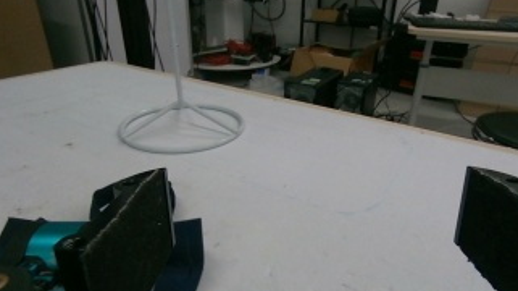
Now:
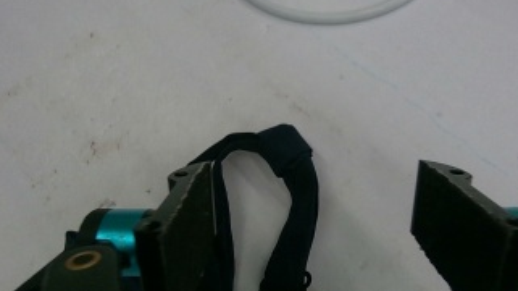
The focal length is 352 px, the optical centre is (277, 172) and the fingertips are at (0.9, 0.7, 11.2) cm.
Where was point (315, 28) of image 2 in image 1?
[176, 155]
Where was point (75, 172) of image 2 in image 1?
[1, 223]
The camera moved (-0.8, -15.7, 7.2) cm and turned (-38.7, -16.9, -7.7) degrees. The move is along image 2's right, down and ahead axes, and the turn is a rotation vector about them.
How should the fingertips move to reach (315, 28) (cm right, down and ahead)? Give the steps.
Match in image 1: (176, 155)
Lens distortion: small
Without the rotation = (176, 155) rotated by (38.7, 16.9, 7.7) degrees = (295, -144)
Disparity in y = -144 - 28 = -172 px
Pixels from centre = -144 - 172 = -316 px
Depth = (focal length * move down - pixels from centre * move ahead) / disparity = (352 * (-15.7) - (-316) * 7.2) / (-172) = (-5526.4 - (-2275.2)) / (-172) = -3251.2 / (-172) = 18.9 cm
Right of the camera = (x - centre x) * depth / focal length = (315 - 277) * 18.9 / 352 = 2.0 cm
Down from the camera = (y - centre y) * depth / focal length = (28 - 172) * 18.9 / 352 = -7.7 cm
From the fingertips = (right, down, depth) - fingertips = (2.0, -7.7, 18.9) - (0.9, 0.7, 11.2) = (1.1, -8.4, 7.7) cm
If I closed now, would that point be between the fingertips? no
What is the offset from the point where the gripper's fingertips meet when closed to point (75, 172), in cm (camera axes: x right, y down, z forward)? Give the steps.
Match in image 1: (1, 223)
Lens distortion: small
Without the rotation = (1, 223) rotated by (38.7, 16.9, 7.7) degrees = (124, -56)
Disparity in y = -56 - 172 = -228 px
Pixels from centre = -56 - 172 = -228 px
Depth = (focal length * move down - pixels from centre * move ahead) / disparity = (352 * (-15.7) - (-228) * 7.2) / (-228) = (-5526.4 - (-1641.6)) / (-228) = -3884.8 / (-228) = 17.0 cm
Right of the camera = (x - centre x) * depth / focal length = (75 - 277) * 17.0 / 352 = -9.8 cm
Down from the camera = (y - centre y) * depth / focal length = (172 - 172) * 17.0 / 352 = 0.0 cm
From the fingertips = (right, down, depth) - fingertips = (-9.8, 0.0, 17.0) - (0.9, 0.7, 11.2) = (-10.7, -0.7, 5.8) cm
If I closed now, would that point be between the fingertips? no
